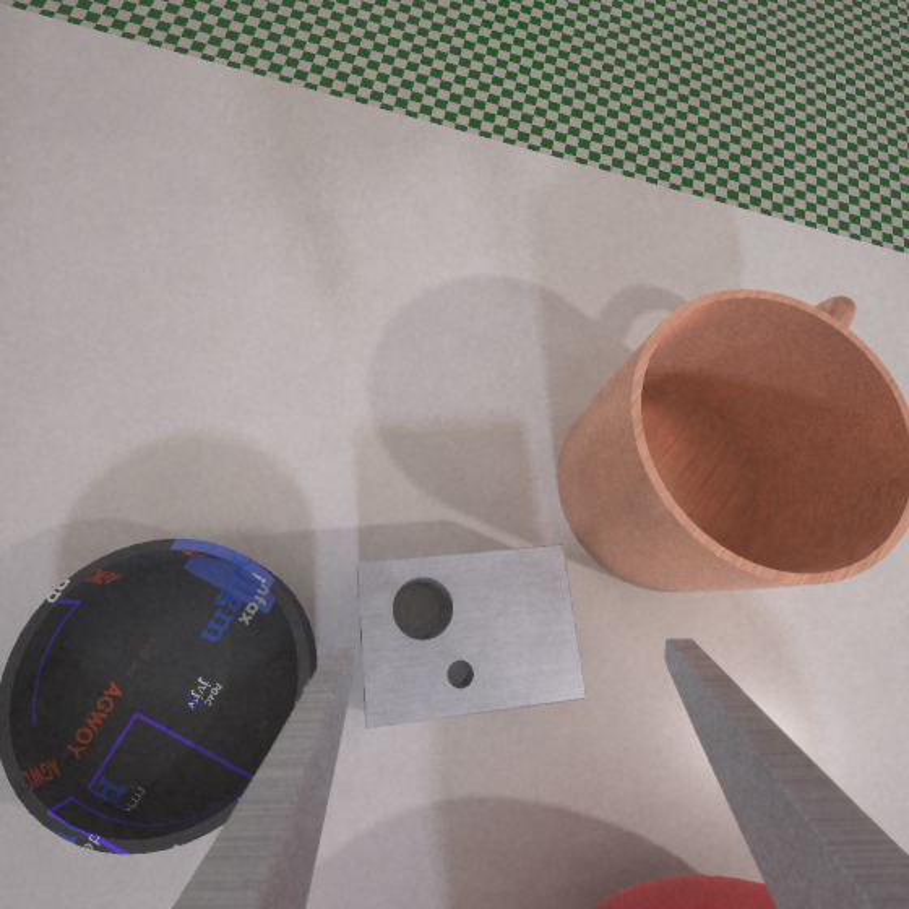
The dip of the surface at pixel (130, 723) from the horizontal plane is 0 deg.
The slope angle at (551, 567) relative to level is 0 deg.
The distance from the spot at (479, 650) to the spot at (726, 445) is 6 inches.
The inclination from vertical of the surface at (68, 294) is 90 deg.
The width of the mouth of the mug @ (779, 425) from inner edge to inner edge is 4 inches.
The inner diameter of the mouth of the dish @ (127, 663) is 3 inches.
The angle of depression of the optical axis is 71 deg.
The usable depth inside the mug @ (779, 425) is 3 inches.
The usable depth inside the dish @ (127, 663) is 1 inch.
